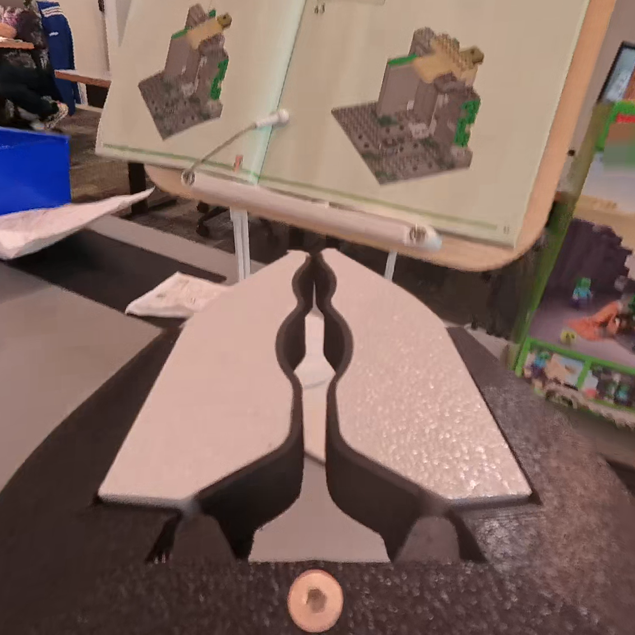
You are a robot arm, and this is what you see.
From the camera's viewpoint, the farther of the surface at x=328, y=290 and the surface at x=459, y=38 is the surface at x=459, y=38.
The distance between the lens and the surface at x=507, y=498 is 66 mm.
The camera is separated from the surface at x=36, y=59 by 3218 mm.
The z-distance from the camera to the surface at x=353, y=366 is 87 mm.
The surface at x=507, y=498 and the surface at x=36, y=59 sit about 4273 mm from each other.
The depth at the surface at x=217, y=251 is 643 mm.
distance from the surface at x=328, y=290 to the surface at x=459, y=38 is roughly 281 mm
